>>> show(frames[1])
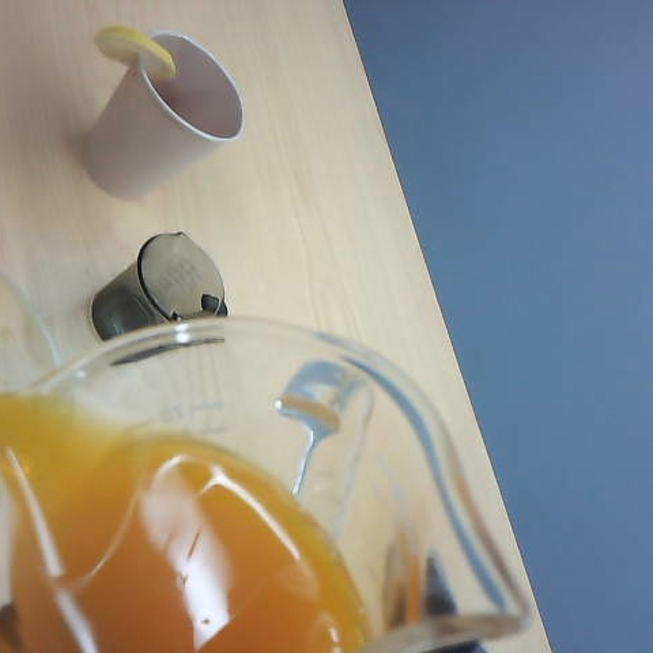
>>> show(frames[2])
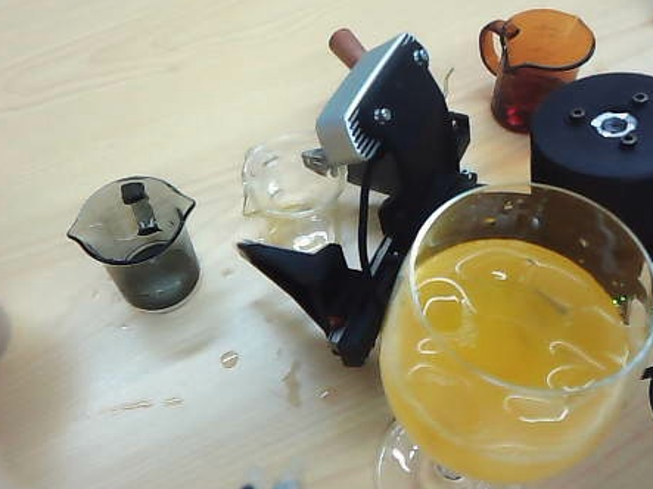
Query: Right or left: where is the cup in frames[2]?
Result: right
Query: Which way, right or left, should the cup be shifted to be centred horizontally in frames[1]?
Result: right
